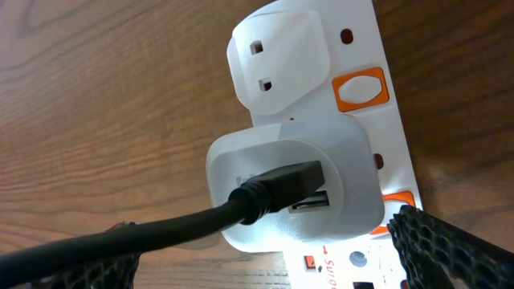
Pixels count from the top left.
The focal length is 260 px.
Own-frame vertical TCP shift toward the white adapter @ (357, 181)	Up
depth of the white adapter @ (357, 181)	82 millimetres
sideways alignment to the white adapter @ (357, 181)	Right by 33 millimetres
